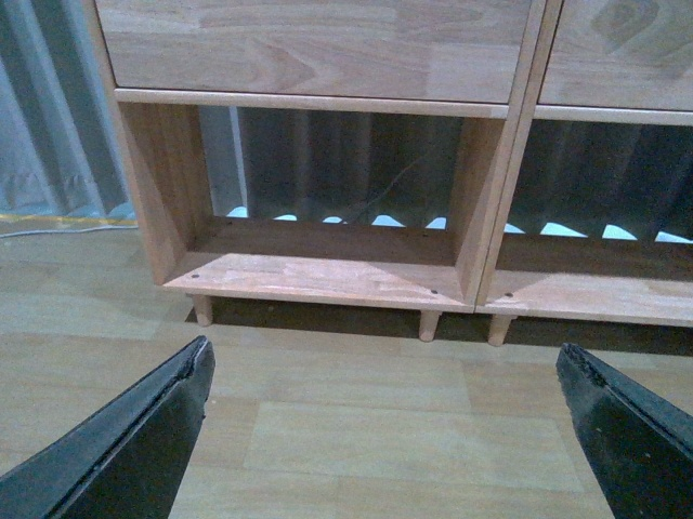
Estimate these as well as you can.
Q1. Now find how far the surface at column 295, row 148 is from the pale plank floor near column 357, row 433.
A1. About 0.620 m.

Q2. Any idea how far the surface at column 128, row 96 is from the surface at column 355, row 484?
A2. About 0.633 m.

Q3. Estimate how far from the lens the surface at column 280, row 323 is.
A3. About 0.879 m.

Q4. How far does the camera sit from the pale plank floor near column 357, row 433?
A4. About 0.685 m.

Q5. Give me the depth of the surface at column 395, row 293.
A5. About 0.813 m.

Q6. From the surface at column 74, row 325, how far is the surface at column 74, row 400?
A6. About 0.196 m.

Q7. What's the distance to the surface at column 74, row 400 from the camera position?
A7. About 0.717 m.

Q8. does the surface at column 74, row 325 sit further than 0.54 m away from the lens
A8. Yes.

